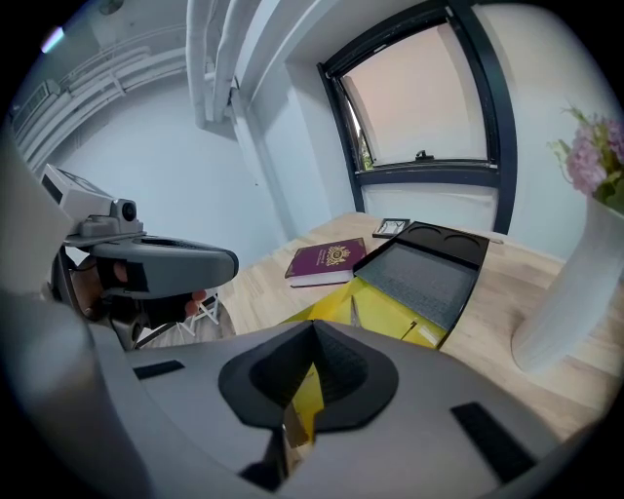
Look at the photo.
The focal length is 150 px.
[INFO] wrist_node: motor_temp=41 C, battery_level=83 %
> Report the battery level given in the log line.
83 %
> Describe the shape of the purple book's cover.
The purple book's cover is rectangular.
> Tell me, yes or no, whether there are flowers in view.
Yes, there are.
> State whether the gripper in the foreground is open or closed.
The gripper looks nearly closed, with only a narrow gap between its jaws.
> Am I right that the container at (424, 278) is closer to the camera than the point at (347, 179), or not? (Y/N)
Y.
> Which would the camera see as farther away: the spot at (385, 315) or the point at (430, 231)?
It would be the point at (430, 231).
